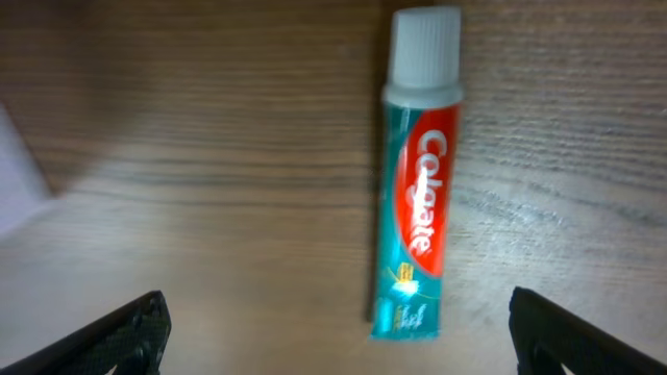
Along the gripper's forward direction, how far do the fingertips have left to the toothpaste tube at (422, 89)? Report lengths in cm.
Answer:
2.3 cm
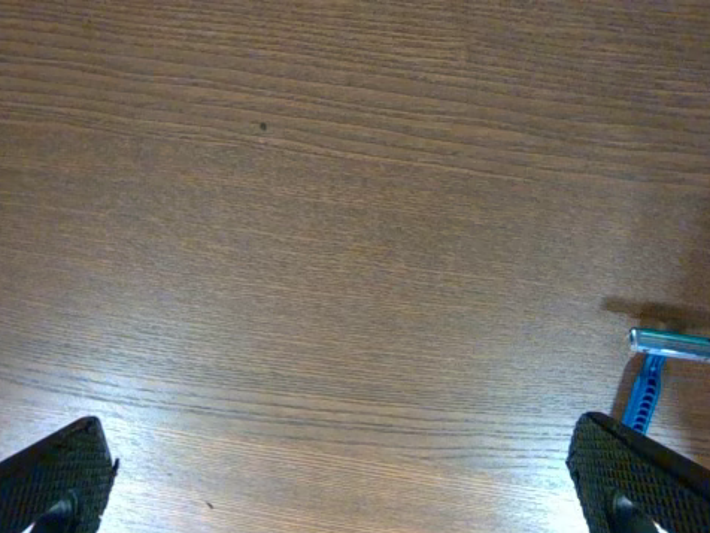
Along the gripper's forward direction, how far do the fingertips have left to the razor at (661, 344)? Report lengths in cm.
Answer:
12.9 cm
